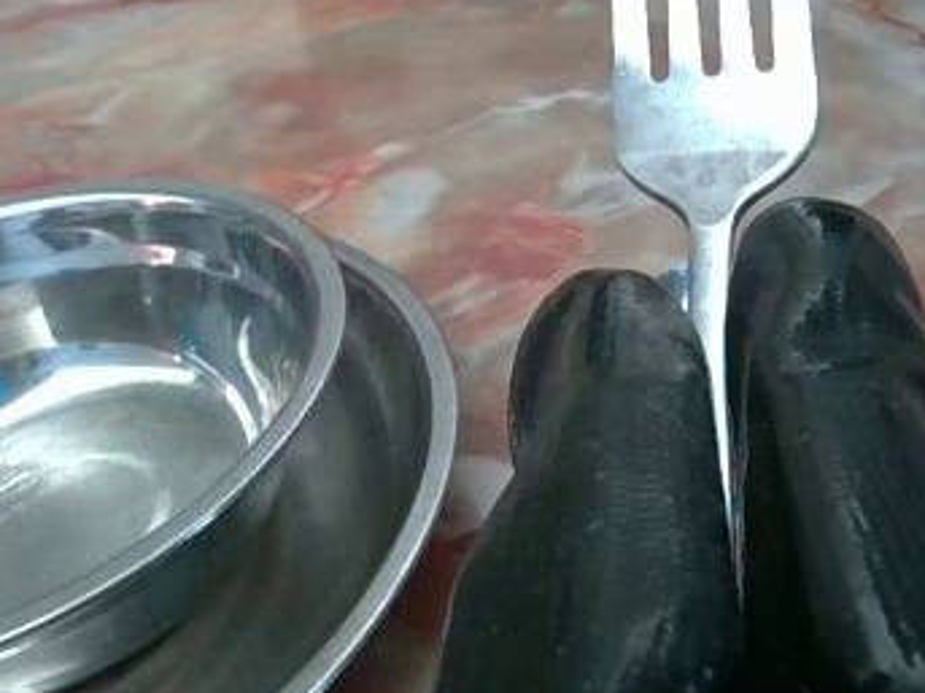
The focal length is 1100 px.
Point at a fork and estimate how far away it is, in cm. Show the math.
Position in the image: (707, 141)
Endpoints: (624, 167), (797, 165)
Size in the image = sqrt((797 - 624)^2 + (167 - 165)^2) = 173 px
Actual size ≈ 1.9 cm
Distance = focal length * actual size / size in the image = 1100 * 1.9 / 173 = 12.1 cm
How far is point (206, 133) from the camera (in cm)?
40.3
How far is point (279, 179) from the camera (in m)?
0.370
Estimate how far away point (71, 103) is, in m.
0.430
